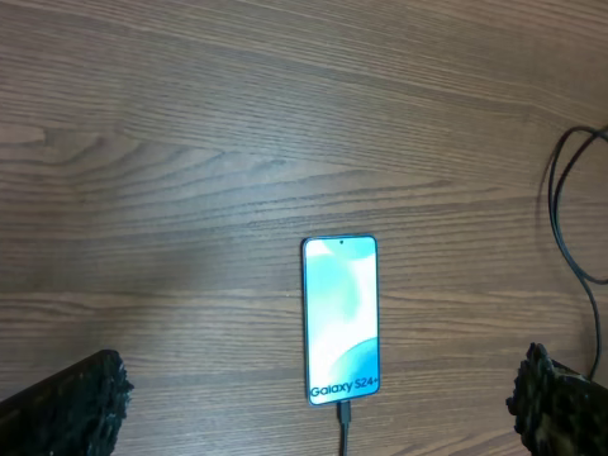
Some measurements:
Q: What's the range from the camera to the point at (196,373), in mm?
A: 359
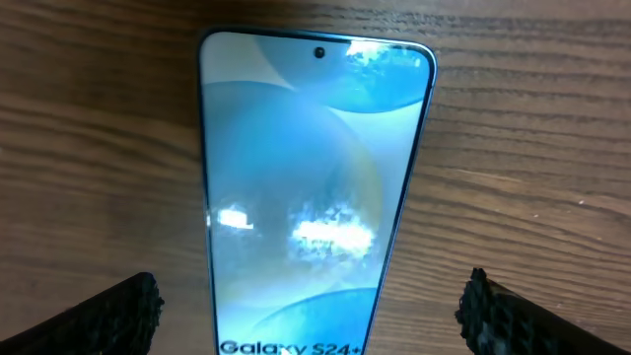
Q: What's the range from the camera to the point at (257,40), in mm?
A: 95
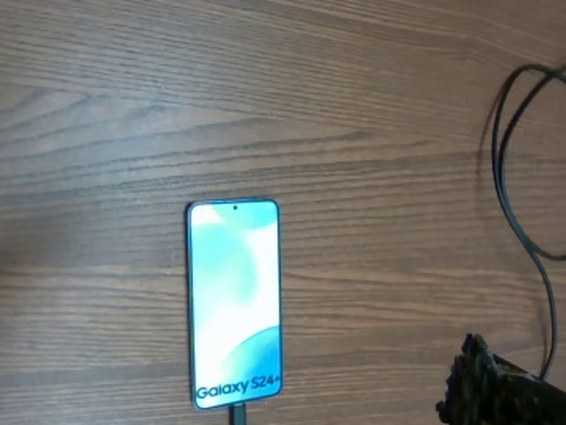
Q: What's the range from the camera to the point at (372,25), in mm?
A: 453
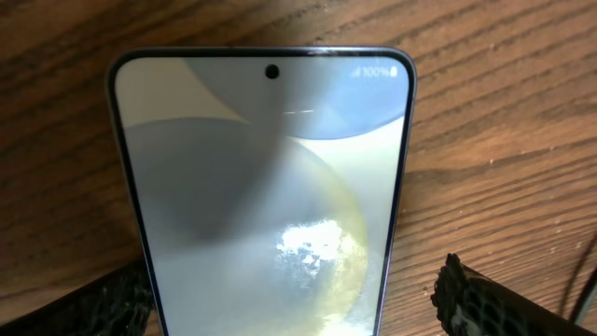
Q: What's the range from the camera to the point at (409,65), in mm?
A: 81
